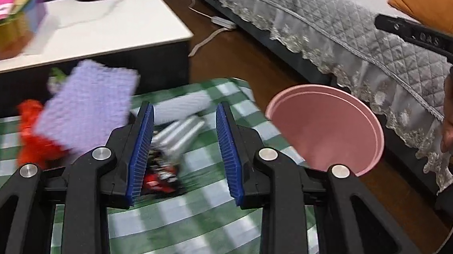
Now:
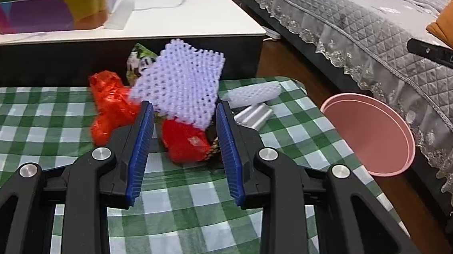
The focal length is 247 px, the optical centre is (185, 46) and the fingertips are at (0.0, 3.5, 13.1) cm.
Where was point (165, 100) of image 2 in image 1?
[68, 133]
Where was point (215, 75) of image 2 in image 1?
[125, 96]
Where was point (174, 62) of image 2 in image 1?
[82, 87]
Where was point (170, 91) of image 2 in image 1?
[74, 123]
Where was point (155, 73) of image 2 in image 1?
[60, 103]
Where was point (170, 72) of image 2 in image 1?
[76, 101]
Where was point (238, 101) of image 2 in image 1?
[163, 116]
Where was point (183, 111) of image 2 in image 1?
[85, 143]
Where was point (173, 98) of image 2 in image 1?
[76, 130]
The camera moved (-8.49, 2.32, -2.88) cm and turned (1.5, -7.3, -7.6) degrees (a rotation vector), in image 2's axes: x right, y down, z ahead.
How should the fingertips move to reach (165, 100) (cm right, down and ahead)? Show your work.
Same point in image 1: (68, 133)
Lens distortion: too large to triangulate
Depth by eye ≈ 26.9 cm
Right of the camera ≈ -2.3 cm
Down from the camera ≈ 6.0 cm
Offset = (right, down, depth) − fingertips = (-2.3, 6.0, 26.9) − (0.0, 3.5, 13.1) = (-2.3, 2.5, 13.8) cm
Between the fingers? no
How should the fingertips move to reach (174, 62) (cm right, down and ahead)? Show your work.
Same point in image 1: (82, 87)
Lens distortion: too large to triangulate
Depth by eye ≈ 33.0 cm
Right of the camera = (x − centre x) × depth / focal length = (174 − 185) × 33.0 / 247 = -1.5 cm
Down from the camera = (y − centre y) × depth / focal length = (62 − 46) × 33.0 / 247 = 2.1 cm
Offset = (right, down, depth) − fingertips = (-1.5, 2.1, 33.0) − (0.0, 3.5, 13.1) = (-1.5, -1.4, 19.9) cm
Between the fingers? no
